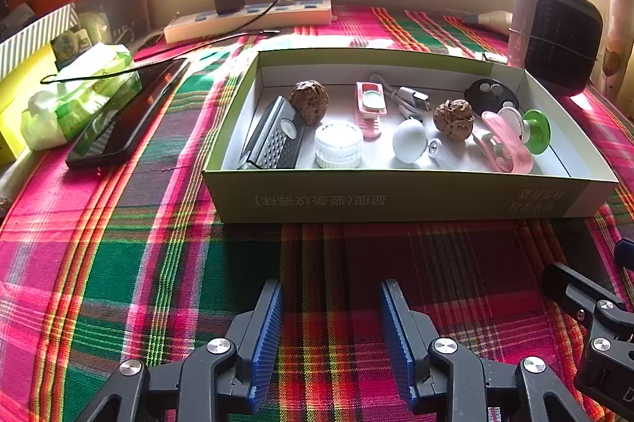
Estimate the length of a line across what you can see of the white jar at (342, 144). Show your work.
Physical size ≈ 2.7 cm
Edges: (314, 144), (363, 144)
Size in pixels = 363 − 314 = 49 px
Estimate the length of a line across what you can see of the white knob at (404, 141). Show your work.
Physical size ≈ 2.0 cm
Edges: (392, 141), (427, 141)
Size in pixels = 427 − 392 = 35 px
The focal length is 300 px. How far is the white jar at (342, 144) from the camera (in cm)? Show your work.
Depth = focal length × physical size / size in pixels = 300 × 2.7 / 49 = 16.5 cm
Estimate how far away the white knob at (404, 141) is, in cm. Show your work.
Depth = focal length × physical size / size in pixels = 300 × 2.0 / 35 = 17.1 cm
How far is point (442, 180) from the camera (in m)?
0.126
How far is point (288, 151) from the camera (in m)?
0.157
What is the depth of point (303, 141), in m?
0.189
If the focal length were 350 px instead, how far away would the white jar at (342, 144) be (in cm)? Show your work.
Depth = focal length × physical size / size in pixels = 350 × 2.7 / 49 = 19.3 cm
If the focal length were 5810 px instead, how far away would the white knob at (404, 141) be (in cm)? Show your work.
Depth = focal length × physical size / size in pixels = 5810 × 2.0 / 35 = 332.0 cm
